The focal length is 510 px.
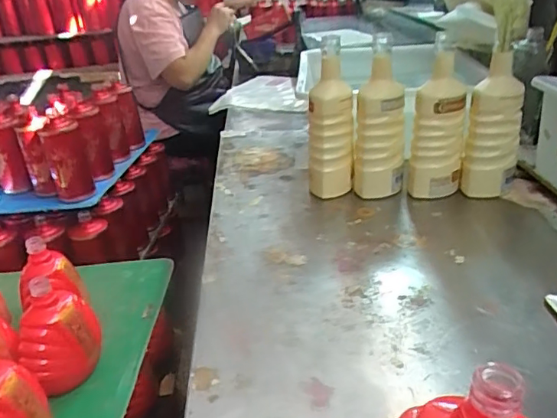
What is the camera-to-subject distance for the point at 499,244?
73.1 cm

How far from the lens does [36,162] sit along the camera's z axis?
44.75 inches

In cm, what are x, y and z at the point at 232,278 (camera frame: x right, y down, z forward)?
(-6.1, 9.3, 69.2)

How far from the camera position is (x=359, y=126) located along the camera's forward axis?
841 mm

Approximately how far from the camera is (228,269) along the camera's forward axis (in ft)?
2.346

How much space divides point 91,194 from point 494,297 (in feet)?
2.892

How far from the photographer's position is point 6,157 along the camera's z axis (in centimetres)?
115.0

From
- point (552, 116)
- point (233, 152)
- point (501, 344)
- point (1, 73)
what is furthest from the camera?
point (1, 73)

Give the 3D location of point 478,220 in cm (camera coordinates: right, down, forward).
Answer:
(31.1, 1.7, 80.0)

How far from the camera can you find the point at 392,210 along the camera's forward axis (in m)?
0.849

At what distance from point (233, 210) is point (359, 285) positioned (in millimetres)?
303

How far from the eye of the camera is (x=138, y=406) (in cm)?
89.4

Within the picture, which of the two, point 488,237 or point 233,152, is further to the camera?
point 233,152

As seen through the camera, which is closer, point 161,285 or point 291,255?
point 291,255

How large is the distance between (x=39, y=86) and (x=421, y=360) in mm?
1808

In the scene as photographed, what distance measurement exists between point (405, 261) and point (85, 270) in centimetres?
69.8

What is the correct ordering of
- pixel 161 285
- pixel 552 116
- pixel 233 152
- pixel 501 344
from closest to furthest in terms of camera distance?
pixel 501 344 < pixel 552 116 < pixel 161 285 < pixel 233 152

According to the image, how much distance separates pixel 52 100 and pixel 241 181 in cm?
48.7

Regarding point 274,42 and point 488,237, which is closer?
point 488,237

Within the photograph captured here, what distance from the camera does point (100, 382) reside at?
0.774m

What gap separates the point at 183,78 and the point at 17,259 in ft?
2.226

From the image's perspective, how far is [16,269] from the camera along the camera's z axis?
1.102 m

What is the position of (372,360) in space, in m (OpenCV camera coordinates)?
(0.098, 0.156, 0.531)
